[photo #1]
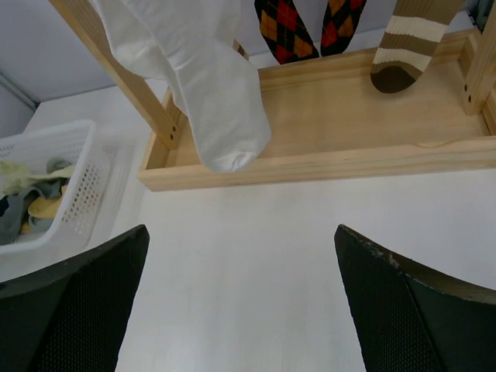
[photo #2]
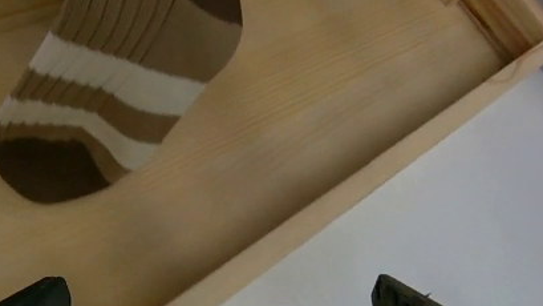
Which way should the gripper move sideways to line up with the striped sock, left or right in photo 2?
Left
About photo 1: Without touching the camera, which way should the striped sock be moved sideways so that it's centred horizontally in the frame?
Left
